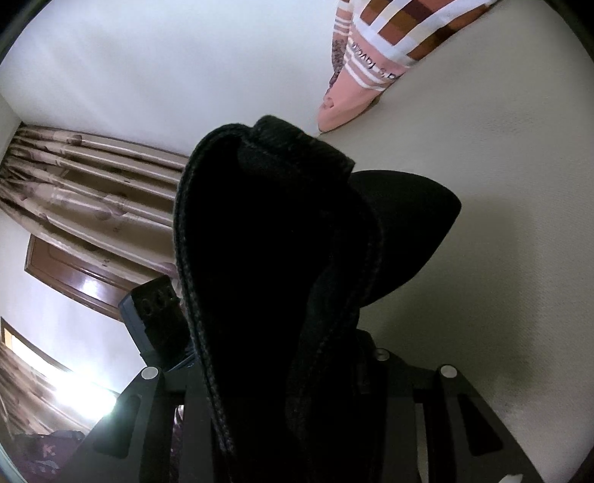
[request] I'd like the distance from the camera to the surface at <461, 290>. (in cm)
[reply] ~14.0 cm
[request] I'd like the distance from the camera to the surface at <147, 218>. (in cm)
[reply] ~100.3 cm
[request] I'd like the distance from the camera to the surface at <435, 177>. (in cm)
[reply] ~19.8 cm
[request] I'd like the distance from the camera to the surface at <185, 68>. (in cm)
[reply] ~54.0 cm
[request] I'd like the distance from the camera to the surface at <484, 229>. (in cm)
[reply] ~13.4 cm
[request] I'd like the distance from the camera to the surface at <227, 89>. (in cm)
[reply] ~64.1 cm
